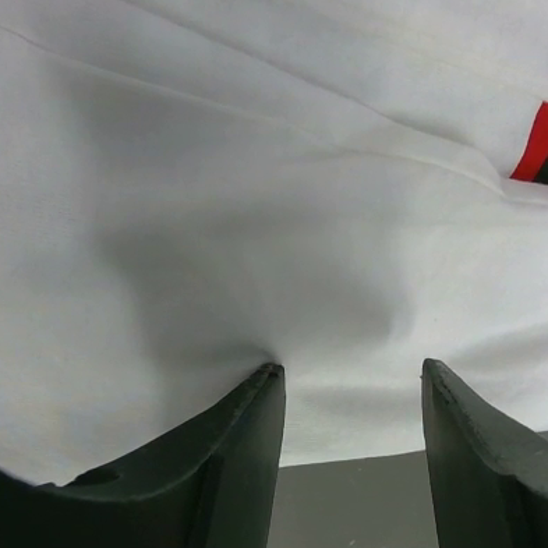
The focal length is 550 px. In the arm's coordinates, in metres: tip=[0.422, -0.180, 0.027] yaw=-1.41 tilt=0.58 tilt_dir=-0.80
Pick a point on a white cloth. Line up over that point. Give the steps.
White cloth: pixel (176, 190)
Going straight down, the gripper lands at: (336, 356)
Gap right in the image ≈ -0.035 m
Gap up in the image ≈ 0.056 m
Image right, in the arm's axes = (cos(yaw), sin(yaw)) = (cos(-1.41), sin(-1.41)) = (0.160, -0.987)
Image up, in the arm's axes = (-sin(yaw), cos(yaw)) = (0.987, 0.160)
Move = gap right * image right + gap up * image up = -0.035 * (0.160, -0.987) + 0.056 * (0.987, 0.160) = (0.050, 0.044) m
New position = tip + move = (0.422, -0.180) + (0.050, 0.044) = (0.472, -0.136) m
Length of the move = sqrt(0.050^2 + 0.044^2) = 0.067 m
Lined up before the move (within 0.02 m)? 0.067 >= 0.02, so no
